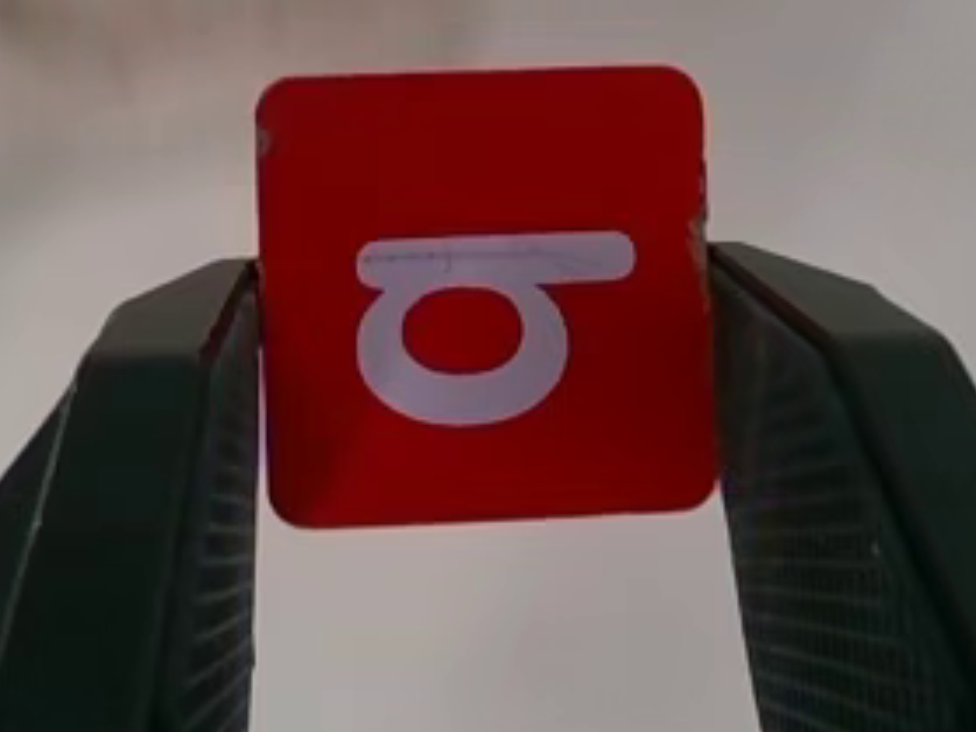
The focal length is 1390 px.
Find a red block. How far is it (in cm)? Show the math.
Location: (484, 239)
Opposite edges: (474, 74), (496, 515)
Apparent size = √((496 - 474)² + (515 - 74)²) = 442 px
Physical size ≈ 3.0 cm
Distance from the camera = focal length × physical size / apparent size = 1390 × 3.0 / 442 = 9.4 cm
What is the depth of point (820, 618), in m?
0.073
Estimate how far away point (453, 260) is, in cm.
9.6
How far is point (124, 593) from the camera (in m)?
0.063
